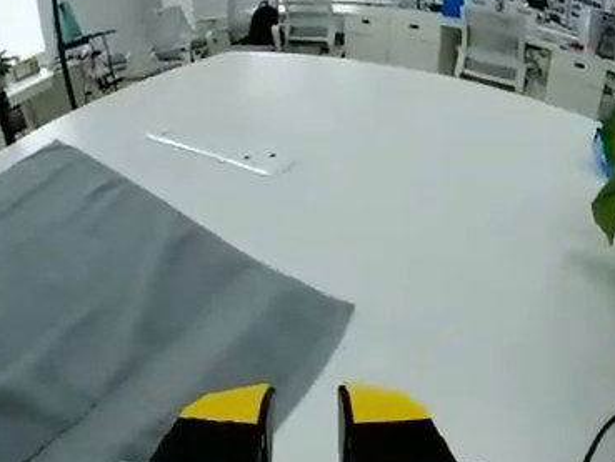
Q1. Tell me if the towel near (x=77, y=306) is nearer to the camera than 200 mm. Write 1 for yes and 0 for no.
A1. 0

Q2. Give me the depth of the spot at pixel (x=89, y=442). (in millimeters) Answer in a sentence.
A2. The z-distance from the camera to the spot at pixel (x=89, y=442) is 169 mm.

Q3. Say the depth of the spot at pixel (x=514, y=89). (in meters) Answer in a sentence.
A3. Measured from the camera, the spot at pixel (x=514, y=89) is 1.907 m away.

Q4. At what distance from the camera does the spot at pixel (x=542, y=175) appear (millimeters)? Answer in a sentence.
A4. The spot at pixel (x=542, y=175) appears at a camera distance of 399 mm.

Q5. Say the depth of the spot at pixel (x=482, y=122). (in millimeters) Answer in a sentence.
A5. In this image, the depth of the spot at pixel (x=482, y=122) is roughly 536 mm.

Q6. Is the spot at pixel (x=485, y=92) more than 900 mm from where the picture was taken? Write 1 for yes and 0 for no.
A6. 0

